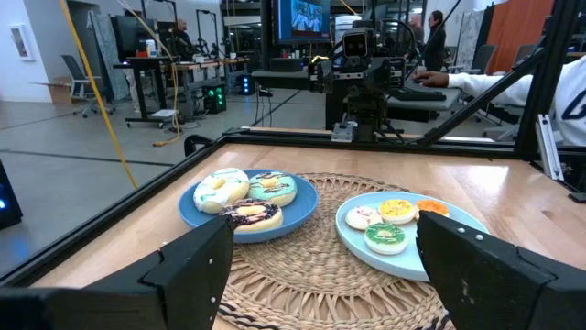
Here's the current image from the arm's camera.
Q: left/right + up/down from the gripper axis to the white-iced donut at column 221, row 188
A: left: 11.9 centimetres, down: 11.8 centimetres
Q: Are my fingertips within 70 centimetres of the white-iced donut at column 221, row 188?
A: yes
